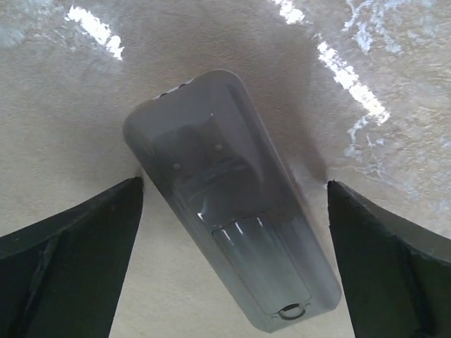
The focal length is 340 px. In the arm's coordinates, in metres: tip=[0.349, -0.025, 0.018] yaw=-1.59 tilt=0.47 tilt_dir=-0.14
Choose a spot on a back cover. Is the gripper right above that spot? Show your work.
Back cover: pixel (230, 225)
Where the gripper would land: (233, 188)
Gap right in the picture ≈ -0.001 m
Gap up in the picture ≈ -0.005 m
Picture right, in the arm's axes = (cos(yaw), sin(yaw)) = (cos(-1.59), sin(-1.59)) = (-0.019, -1.000)
Picture up, in the arm's axes = (-sin(yaw), cos(yaw)) = (1.000, -0.019)
Move = gap right × picture right + gap up × picture up = -0.001 × (-0.019, -1.000) + (-0.005) × (1.000, -0.019) = (-0.005, 0.001) m
Target = tip + move = (0.349, -0.025) + (-0.005, 0.001) = (0.344, -0.024) m
Length of the move = √((-0.005)² + 0.001²) = 0.005 m
Lined up (within 0.02 m)? 0.005 < 0.02, so yes
